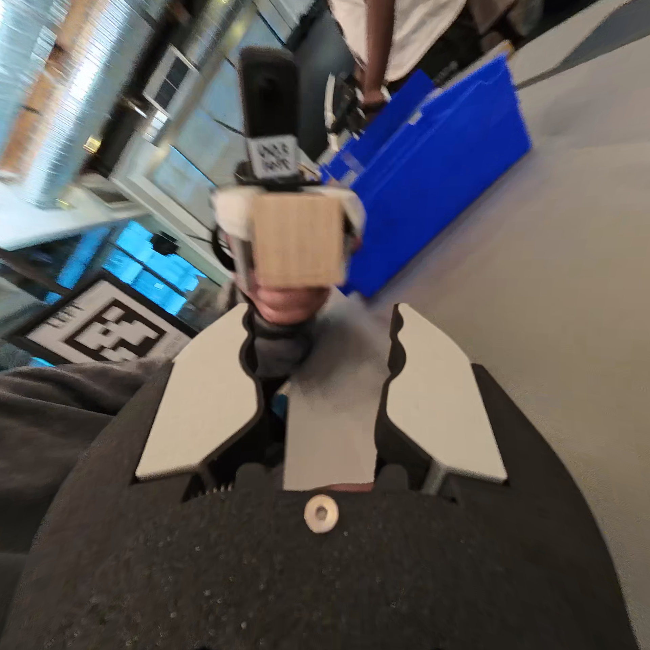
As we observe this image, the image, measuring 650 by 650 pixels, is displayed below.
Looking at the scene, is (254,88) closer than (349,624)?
No

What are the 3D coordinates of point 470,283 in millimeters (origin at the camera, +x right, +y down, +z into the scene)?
(137, -39, 256)

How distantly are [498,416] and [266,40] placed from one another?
5635mm

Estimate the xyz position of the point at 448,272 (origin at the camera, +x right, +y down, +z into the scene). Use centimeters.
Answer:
(13.3, -5.7, 29.3)

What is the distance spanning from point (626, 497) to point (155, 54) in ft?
17.20

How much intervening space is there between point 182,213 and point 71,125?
2231 millimetres

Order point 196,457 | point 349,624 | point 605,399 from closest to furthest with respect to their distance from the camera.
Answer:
point 349,624, point 196,457, point 605,399

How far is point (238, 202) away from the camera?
0.13 m

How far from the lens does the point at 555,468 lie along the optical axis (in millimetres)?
60

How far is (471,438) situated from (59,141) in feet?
13.25

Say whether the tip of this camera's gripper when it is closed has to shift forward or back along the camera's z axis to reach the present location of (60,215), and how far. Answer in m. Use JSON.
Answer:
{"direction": "forward", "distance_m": 2.933}

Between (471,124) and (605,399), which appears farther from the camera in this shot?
(471,124)

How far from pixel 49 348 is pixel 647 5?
3.629 ft

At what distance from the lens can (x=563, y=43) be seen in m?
0.46

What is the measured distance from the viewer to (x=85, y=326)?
2.073ft

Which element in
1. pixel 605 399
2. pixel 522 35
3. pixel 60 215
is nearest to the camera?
pixel 605 399

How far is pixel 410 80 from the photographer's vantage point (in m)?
0.78

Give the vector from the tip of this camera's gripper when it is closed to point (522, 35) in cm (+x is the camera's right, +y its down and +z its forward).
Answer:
(93.0, -135.1, 113.9)

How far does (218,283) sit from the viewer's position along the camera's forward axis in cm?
478.5

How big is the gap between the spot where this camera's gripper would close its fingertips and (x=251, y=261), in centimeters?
6.7

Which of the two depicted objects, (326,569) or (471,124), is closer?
(326,569)

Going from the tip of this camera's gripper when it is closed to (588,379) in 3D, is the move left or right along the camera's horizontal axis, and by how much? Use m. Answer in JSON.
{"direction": "right", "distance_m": 0.139}

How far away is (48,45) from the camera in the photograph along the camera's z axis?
2005 millimetres

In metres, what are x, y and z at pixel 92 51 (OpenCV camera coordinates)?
(-1.979, -2.325, 2.319)

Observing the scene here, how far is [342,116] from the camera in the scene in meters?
1.14

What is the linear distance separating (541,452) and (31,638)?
9.7cm

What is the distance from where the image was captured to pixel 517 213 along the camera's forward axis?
0.889ft
